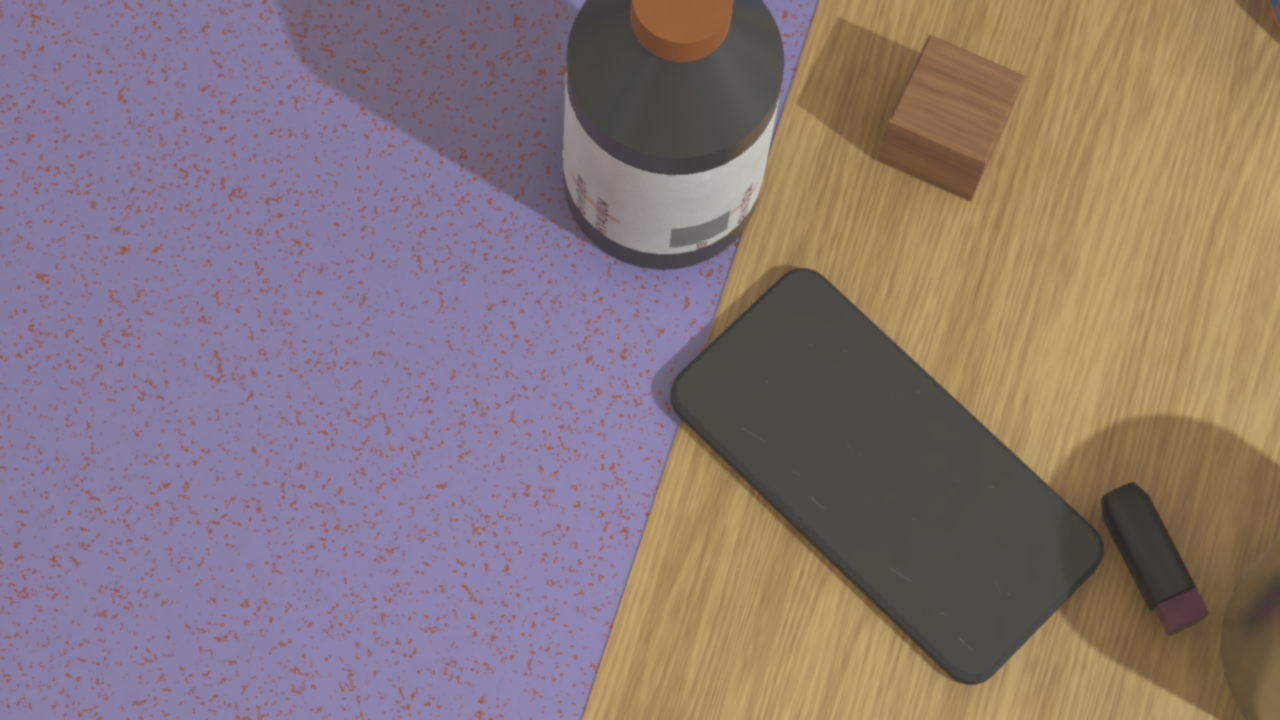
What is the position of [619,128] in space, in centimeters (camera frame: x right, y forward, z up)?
(-0.6, 87.8, 7.0)

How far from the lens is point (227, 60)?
0.990 m

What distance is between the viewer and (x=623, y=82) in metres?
0.871

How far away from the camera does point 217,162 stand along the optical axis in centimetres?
97.8

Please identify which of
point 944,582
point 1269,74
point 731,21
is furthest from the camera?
point 1269,74

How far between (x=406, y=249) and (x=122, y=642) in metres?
0.161

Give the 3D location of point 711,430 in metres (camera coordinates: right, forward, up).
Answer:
(0.023, 0.944, -0.023)

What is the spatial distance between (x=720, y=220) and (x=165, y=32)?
0.207m

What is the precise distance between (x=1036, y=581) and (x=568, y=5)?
10.12 inches

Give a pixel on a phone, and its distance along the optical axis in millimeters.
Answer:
(887, 475), 941 millimeters

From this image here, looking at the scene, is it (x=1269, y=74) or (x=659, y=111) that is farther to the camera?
(x=1269, y=74)

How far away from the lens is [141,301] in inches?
37.82

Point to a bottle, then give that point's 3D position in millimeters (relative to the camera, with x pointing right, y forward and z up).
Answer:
[668,124], at (9, 873, 71)

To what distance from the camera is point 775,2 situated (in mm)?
1005

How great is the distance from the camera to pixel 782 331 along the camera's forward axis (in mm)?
956

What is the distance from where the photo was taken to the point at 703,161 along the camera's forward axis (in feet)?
2.904

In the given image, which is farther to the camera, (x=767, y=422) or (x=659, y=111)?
(x=767, y=422)

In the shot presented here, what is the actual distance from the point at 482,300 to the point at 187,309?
98 millimetres

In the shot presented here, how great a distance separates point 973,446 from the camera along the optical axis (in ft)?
3.102
